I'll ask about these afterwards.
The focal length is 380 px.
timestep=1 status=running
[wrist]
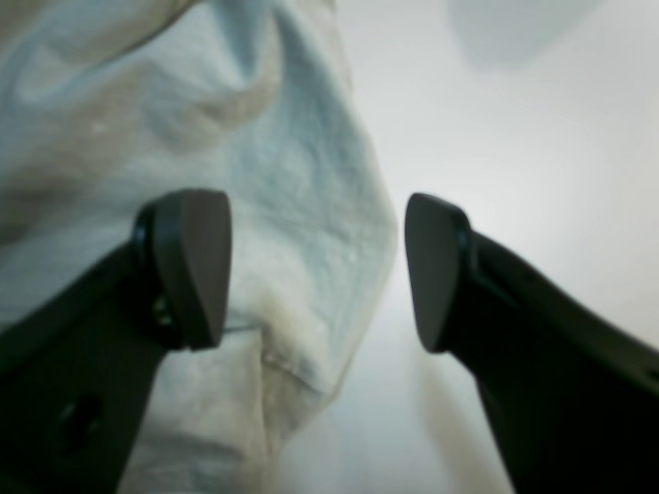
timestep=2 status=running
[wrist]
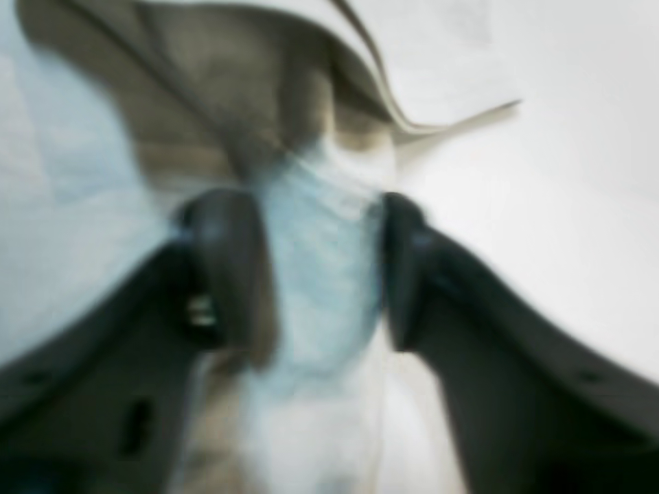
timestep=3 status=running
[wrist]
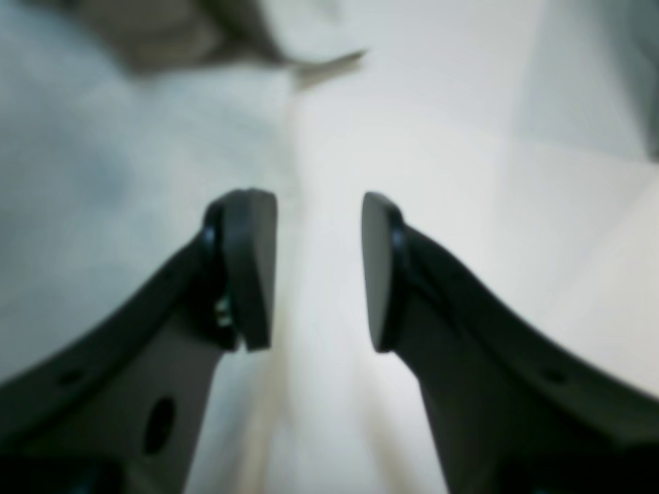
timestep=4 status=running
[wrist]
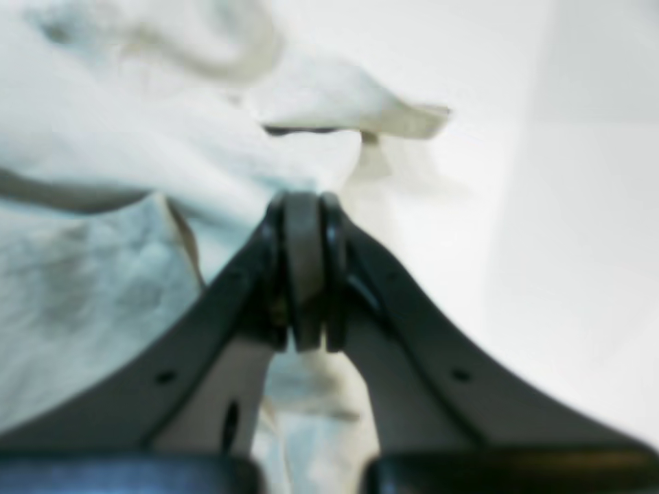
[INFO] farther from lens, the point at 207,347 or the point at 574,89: the point at 574,89
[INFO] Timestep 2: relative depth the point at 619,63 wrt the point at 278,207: 4.1 cm
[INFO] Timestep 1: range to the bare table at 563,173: 23.1 cm
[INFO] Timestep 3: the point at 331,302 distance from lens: 20.1 cm
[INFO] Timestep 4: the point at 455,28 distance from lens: 25.4 cm
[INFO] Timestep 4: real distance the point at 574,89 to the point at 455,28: 8.9 cm
